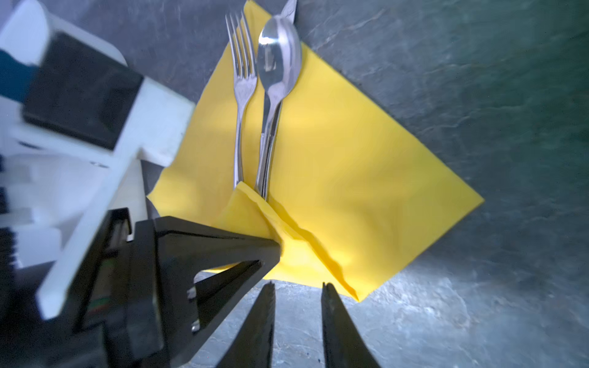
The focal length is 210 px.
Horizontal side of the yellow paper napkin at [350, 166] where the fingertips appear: left
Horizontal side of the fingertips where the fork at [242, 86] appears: left
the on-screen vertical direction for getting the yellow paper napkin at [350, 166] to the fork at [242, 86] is up
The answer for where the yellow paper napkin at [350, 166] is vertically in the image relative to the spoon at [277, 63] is down.
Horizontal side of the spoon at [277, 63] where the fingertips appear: right
